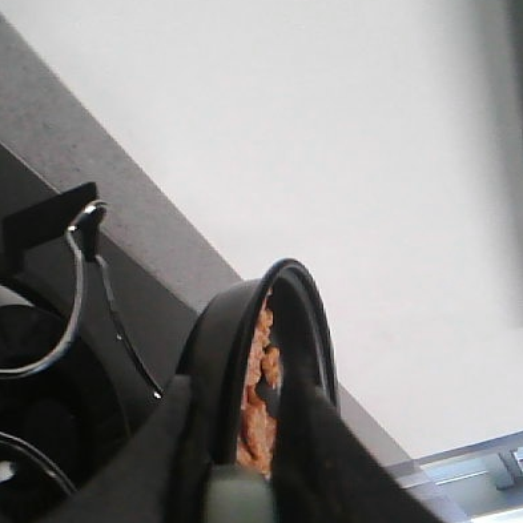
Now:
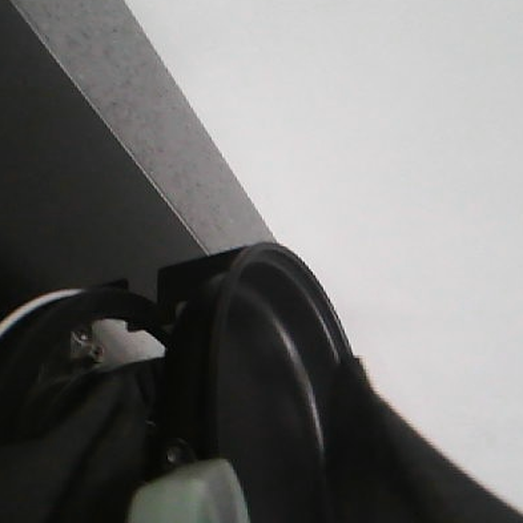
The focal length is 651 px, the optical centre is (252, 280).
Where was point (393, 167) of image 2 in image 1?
[248, 86]
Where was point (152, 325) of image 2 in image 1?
[2, 276]
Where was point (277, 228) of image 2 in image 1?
[146, 162]
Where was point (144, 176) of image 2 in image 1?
out of view
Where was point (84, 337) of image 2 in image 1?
out of view
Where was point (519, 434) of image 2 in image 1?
[413, 329]
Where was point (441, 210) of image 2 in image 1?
[303, 126]
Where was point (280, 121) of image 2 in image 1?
[124, 51]
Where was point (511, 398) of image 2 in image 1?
[400, 297]
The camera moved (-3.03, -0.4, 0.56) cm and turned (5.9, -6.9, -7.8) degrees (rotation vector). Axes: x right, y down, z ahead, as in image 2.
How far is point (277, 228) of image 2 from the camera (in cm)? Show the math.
Same point in image 1: (146, 162)
Lens distortion: small
Without the rotation = (146, 162) rotated by (-5.9, 6.9, 7.8) degrees = (238, 223)
Shift in x = 238 − 277 = -39 px
Pixels from centre = 238 − 252 = -14 px
Depth = (focal length × move right − pixels from centre × move ahead) ÷ shift = (651 × (-3.03) − (-14) × 0.56) ÷ (-39) = (-1972.53 − (-7.84)) ÷ (-39) = -1964.69 ÷ (-39) = 50.4 cm
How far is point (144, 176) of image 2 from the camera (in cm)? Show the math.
Same point in image 1: out of view, so can't triangulate
Depth by eye ≈ 35.9 cm
